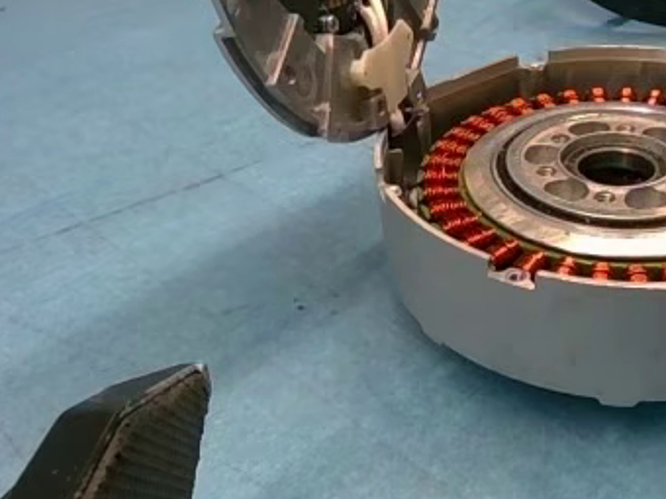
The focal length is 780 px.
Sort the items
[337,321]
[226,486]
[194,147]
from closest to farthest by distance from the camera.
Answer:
1. [226,486]
2. [337,321]
3. [194,147]

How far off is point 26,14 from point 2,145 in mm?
114

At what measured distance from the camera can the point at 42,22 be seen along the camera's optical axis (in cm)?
31.7

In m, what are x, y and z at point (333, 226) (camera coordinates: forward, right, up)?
(0.188, 0.001, 0.006)

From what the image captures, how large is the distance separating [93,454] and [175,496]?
0.025 metres

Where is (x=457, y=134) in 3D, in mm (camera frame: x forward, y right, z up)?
(163, 27, 24)

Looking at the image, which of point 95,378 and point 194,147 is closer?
point 95,378

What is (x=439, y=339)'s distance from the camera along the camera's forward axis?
0.456 ft

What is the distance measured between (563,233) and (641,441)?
0.038 meters

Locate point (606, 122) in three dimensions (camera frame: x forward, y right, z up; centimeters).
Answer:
(16.2, 5.8, 2.7)

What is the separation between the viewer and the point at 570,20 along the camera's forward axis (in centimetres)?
27.8

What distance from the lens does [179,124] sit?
237 mm

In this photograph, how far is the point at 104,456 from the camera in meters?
0.074

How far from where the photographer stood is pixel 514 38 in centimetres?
26.9

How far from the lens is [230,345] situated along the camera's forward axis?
0.158 meters

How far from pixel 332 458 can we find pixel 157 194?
0.101m

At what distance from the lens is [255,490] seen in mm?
129

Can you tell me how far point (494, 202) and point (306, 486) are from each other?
0.061 m

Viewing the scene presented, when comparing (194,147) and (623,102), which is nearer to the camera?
(623,102)

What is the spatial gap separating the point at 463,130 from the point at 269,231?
0.175 feet

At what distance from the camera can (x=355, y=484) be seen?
0.420ft

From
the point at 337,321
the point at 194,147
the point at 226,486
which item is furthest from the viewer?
the point at 194,147
